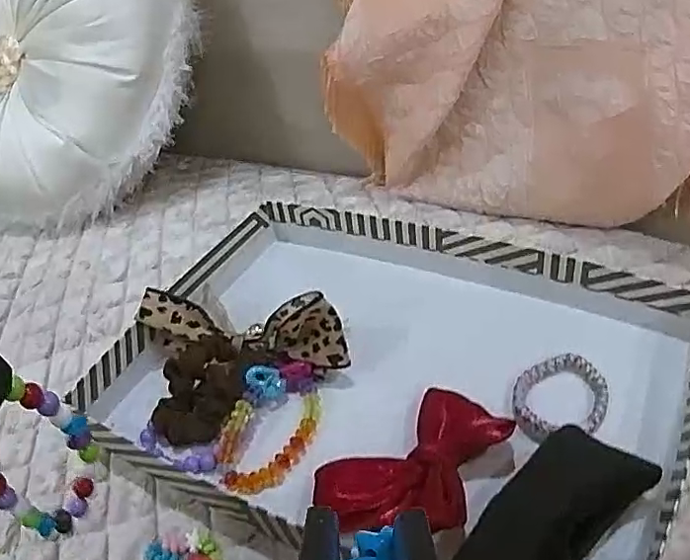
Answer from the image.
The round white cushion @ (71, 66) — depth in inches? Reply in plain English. Depth: 21 inches.
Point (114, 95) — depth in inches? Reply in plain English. Depth: 21 inches.
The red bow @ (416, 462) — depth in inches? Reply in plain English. Depth: 11 inches.
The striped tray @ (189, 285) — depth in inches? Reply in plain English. Depth: 17 inches.
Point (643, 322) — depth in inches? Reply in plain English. Depth: 14 inches.
